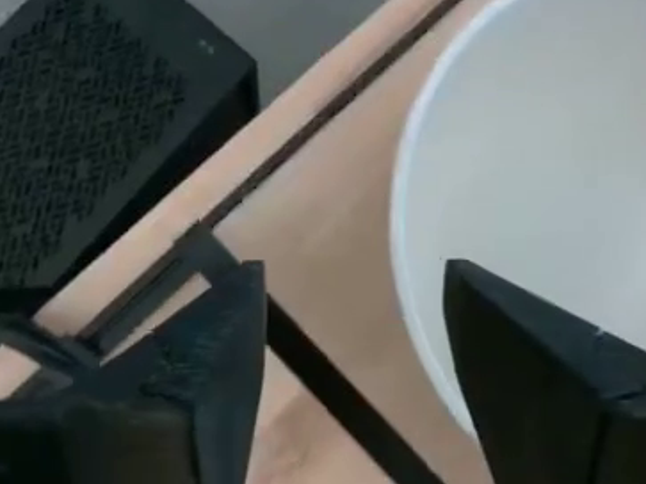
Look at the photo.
What's the approach distance from the fingertips to the white bowl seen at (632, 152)?
9.5 centimeters.
Relative to my fingertips, how far to the side is the white bowl?
10.4 centimeters right.
